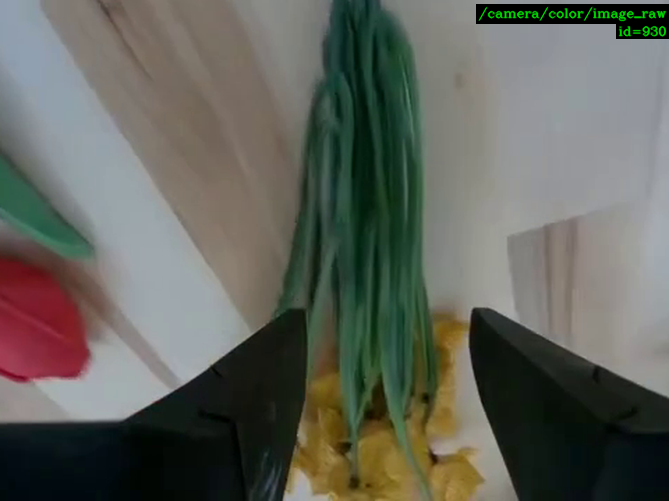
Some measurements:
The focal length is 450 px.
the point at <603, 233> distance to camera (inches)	5.6
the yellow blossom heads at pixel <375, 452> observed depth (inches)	6.2
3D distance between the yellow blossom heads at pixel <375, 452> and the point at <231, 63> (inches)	5.2
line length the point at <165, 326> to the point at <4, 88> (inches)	3.4
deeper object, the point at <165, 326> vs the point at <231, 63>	point at <165, 326>
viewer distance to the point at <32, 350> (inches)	5.5
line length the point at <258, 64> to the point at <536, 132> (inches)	3.0
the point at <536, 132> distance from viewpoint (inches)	4.8
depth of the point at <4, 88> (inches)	4.4
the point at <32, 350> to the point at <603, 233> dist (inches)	7.2
